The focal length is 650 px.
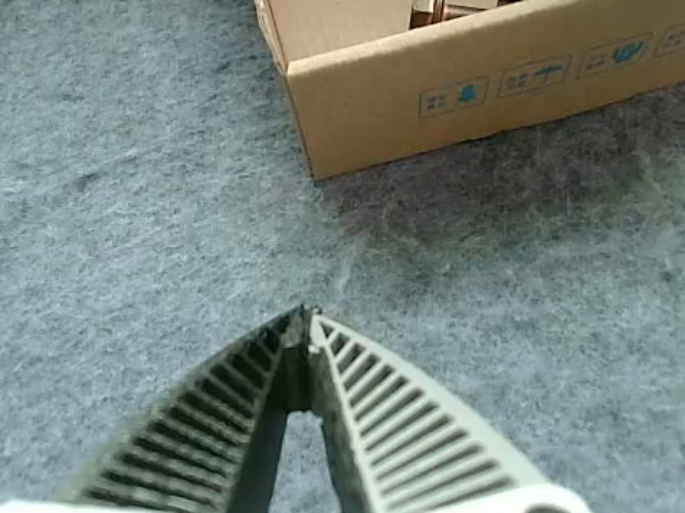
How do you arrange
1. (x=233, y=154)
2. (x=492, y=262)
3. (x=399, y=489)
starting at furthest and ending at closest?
(x=233, y=154)
(x=492, y=262)
(x=399, y=489)

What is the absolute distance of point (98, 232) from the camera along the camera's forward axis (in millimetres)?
198

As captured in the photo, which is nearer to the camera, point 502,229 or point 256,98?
point 502,229

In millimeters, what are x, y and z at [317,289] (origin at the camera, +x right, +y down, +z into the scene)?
(-7, 9, 182)

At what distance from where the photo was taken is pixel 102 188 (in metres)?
0.20

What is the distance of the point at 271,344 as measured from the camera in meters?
0.12

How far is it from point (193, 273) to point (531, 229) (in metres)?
0.10

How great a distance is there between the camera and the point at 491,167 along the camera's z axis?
0.626 feet

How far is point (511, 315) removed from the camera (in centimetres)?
17.3

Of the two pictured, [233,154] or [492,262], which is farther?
[233,154]

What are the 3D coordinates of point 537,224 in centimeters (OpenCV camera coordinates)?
(5.5, -0.9, 18.2)

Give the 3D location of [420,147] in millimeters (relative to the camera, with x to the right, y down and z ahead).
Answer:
(23, -32, 191)

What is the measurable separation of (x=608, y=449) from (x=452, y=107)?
0.09 m

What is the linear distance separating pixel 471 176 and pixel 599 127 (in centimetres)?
4.1

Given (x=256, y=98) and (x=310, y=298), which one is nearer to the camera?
(x=310, y=298)

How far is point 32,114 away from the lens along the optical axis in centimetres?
21.9

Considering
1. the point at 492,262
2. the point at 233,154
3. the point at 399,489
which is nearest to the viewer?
the point at 399,489

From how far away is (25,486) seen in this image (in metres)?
0.17

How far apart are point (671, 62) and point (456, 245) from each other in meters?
0.08

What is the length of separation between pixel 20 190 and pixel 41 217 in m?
0.01

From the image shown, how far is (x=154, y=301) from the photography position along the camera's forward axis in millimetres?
187

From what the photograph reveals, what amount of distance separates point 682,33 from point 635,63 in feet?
0.04

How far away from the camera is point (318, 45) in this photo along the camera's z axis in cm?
21.4
